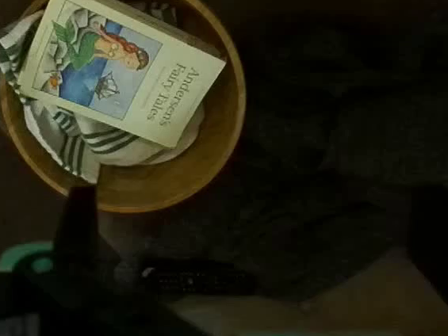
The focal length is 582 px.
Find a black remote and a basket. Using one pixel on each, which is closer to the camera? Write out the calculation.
Black remote: at (197, 279), depth ~ 87.1 cm
Basket: at (237, 98), depth ~ 63.2 cm
Comparison: 63.2 < 87.1
Answer: basket
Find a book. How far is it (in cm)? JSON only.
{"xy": [121, 62], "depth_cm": 63.5}
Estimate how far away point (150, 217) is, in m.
0.860
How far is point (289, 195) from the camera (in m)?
0.793
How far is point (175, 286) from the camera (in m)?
0.885
